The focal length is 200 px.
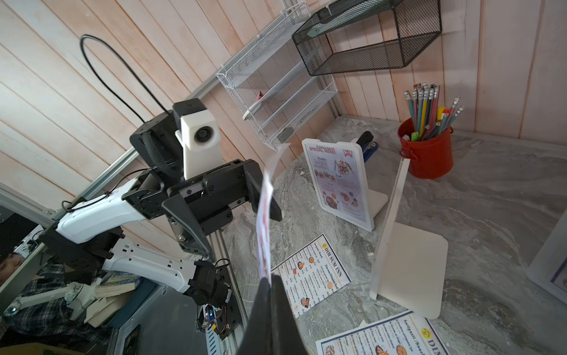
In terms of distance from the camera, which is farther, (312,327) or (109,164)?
(109,164)

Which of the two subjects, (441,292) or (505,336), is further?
(441,292)

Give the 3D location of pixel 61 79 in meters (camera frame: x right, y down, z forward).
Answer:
(-0.587, -0.249, 0.551)

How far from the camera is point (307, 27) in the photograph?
54.8cm

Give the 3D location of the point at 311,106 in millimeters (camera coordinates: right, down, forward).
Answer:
(151, -246, 765)

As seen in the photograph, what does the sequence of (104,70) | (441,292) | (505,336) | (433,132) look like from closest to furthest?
(505,336) → (441,292) → (433,132) → (104,70)

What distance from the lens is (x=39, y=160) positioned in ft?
1.917

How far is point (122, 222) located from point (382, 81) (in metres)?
0.785

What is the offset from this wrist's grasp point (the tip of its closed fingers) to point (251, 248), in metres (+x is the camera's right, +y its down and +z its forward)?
(-0.072, 0.186, 0.595)

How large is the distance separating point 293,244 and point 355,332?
0.254 metres

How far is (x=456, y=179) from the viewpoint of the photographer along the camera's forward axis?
1.474 feet

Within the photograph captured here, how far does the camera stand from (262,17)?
0.702 metres

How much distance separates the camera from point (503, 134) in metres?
0.468

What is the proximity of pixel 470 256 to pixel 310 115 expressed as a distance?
57.4 cm

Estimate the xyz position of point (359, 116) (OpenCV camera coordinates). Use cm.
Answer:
(36.9, -23.3, 83.7)

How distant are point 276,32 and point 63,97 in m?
0.660

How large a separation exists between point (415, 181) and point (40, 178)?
3.515ft

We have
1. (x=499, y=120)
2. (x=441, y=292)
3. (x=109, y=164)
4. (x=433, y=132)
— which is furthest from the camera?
(x=109, y=164)

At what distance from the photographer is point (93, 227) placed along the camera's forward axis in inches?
14.51

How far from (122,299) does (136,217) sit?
0.674 meters

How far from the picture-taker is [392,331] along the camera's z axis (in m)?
0.354

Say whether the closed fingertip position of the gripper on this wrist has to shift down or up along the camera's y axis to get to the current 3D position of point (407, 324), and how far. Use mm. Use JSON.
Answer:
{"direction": "down", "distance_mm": 195}

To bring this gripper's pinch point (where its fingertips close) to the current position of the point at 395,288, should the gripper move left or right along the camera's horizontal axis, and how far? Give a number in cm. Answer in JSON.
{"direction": "right", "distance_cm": 24.2}

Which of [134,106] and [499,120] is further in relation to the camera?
[134,106]

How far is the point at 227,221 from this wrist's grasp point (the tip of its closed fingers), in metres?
0.164

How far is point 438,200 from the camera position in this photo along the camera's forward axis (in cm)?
44.4

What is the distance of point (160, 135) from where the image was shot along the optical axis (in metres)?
0.256
